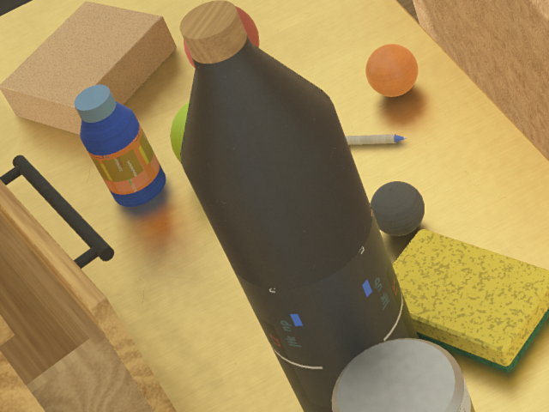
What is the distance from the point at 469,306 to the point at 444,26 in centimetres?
67.6

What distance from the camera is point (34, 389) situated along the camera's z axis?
0.723 metres

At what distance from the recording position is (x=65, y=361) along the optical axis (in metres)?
0.731

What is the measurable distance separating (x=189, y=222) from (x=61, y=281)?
0.237m

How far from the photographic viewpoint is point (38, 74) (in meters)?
1.136

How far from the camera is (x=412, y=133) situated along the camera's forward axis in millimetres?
983

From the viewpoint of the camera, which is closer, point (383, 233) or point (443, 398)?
point (443, 398)

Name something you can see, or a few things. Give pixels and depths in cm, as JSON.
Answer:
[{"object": "sponge", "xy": [473, 299], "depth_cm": 81.5}]

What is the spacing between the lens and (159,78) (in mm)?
1141

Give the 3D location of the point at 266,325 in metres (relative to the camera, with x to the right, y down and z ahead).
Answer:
(-0.005, 0.071, 0.734)

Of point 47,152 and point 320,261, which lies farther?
point 47,152

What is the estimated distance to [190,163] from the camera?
65.6 cm

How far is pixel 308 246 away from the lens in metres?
0.669

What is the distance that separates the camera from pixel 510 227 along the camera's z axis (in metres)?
0.881

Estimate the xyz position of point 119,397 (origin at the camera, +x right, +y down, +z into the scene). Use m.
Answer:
(-0.095, 0.118, 0.763)

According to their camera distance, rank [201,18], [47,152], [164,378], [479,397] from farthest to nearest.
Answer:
[47,152] > [164,378] > [479,397] > [201,18]

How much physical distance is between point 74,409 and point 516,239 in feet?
1.087

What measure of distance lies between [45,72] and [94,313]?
0.467 m
